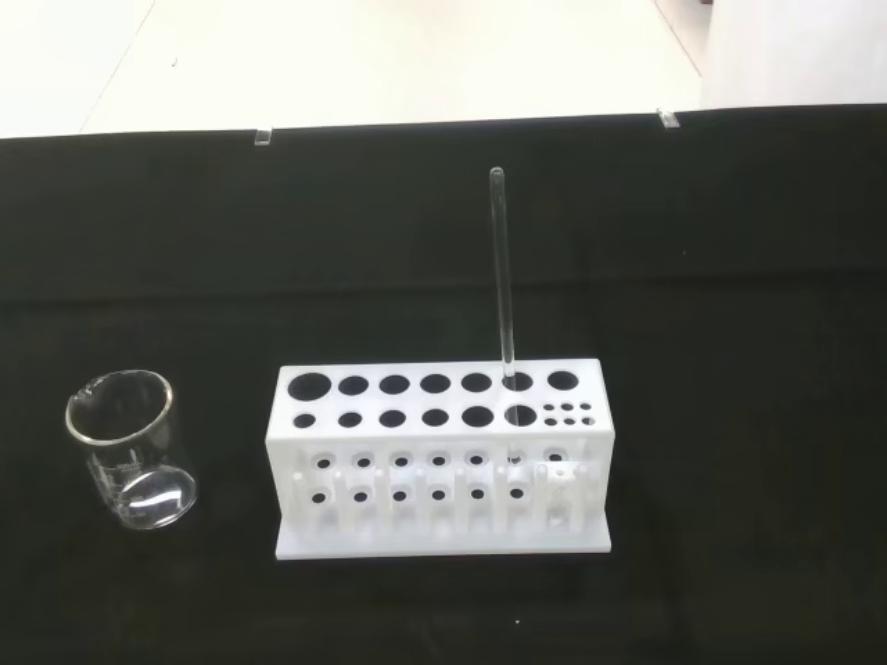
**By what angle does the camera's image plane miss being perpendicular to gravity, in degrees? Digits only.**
49

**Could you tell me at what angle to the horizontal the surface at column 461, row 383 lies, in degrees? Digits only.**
2

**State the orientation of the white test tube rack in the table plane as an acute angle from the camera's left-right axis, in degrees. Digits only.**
0

